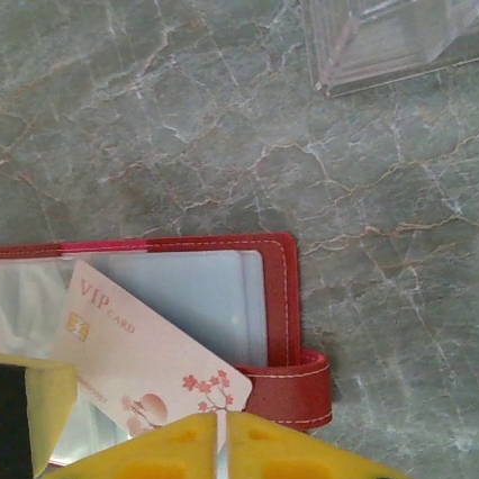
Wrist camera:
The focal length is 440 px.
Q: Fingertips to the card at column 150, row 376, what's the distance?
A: 7.6 cm
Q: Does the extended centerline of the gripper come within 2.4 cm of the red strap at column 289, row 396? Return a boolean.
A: False
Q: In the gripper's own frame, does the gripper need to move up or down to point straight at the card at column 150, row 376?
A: Down
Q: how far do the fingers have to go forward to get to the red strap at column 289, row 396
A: 4.0 cm
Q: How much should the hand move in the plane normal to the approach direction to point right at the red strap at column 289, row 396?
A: Right 2.2 cm, then down 2.7 cm
